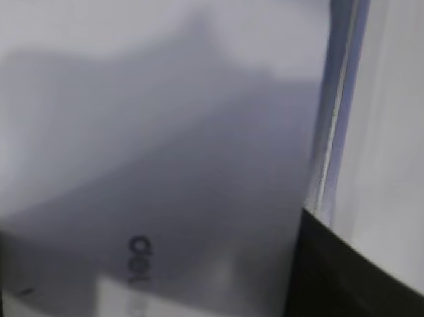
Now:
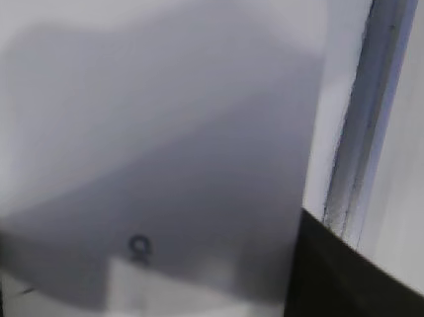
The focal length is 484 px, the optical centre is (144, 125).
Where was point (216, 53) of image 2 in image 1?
out of view
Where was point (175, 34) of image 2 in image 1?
out of view
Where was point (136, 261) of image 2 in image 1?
moved
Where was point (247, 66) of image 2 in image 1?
out of view
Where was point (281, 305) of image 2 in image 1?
moved
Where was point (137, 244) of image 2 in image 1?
moved
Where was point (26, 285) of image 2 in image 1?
moved
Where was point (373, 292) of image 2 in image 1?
on the gripper
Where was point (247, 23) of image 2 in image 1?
out of view
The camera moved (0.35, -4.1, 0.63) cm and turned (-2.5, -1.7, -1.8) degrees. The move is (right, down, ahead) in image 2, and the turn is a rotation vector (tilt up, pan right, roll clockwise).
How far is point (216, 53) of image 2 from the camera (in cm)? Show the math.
In image 1: out of view, so can't triangulate
Estimated depth ≈ 8.5 cm
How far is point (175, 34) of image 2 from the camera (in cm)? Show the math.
In image 1: out of view, so can't triangulate
Estimated depth ≈ 8.5 cm
